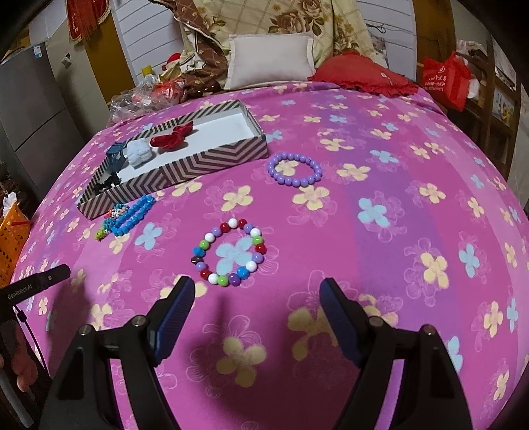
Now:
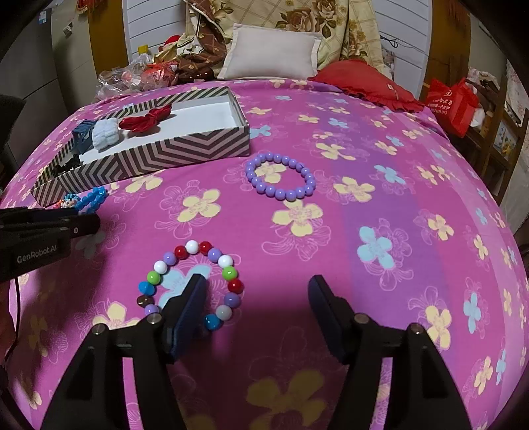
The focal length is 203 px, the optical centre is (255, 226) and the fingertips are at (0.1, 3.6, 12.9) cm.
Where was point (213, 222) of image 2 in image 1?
[249, 208]
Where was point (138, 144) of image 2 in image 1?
[177, 158]
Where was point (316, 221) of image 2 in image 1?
[325, 198]
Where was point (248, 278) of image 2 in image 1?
[279, 242]
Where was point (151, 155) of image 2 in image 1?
[190, 165]
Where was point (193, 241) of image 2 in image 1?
[233, 219]
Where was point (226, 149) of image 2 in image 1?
[250, 154]
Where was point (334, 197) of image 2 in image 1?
[338, 180]
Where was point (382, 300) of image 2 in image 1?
[381, 250]
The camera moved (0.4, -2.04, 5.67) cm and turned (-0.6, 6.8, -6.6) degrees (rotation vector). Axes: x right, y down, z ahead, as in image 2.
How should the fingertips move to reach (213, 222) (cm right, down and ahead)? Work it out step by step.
In image 1: (249, 208)
Lens distortion: small
Corrected for the turn = (249, 208) rotated by (0.6, -6.8, 6.6) degrees = (227, 204)
Shift in y = 204 − 222 = -18 px
Pixels from centre = 204 − 226 = -22 px
Depth = (focal length × move down − pixels from centre × move ahead) ÷ shift = (203 × (-2.04) − (-22) × 5.67) ÷ (-18) = (-414.12 − (-124.74)) ÷ (-18) = -289.38 ÷ (-18) = 16.1 cm
Right of the camera = (x − centre x) × depth ÷ focal length = (213 − 255) × 16.1 ÷ 203 = -3.3 cm
Down from the camera = (y − centre y) × depth ÷ focal length = (222 − 226) × 16.1 ÷ 203 = -0.3 cm
Offset = (right, down, depth) − fingertips = (-3.3, -0.3, 16.1) − (0.1, 3.6, 12.9) = (-3.4, -3.9, 3.2) cm
If I closed now, would that point be between the fingertips? no
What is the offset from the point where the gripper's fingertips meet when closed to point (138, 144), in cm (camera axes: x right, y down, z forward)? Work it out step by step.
In image 1: (177, 158)
Lens distortion: too large to triangulate
Estimated depth ≈ 25.2 cm
Right of the camera ≈ -17.7 cm
Down from the camera ≈ -12.4 cm
Offset = (right, down, depth) − fingertips = (-17.7, -12.4, 25.2) − (0.1, 3.6, 12.9) = (-17.8, -16.0, 12.3) cm
If I closed now, would that point be between the fingertips? no
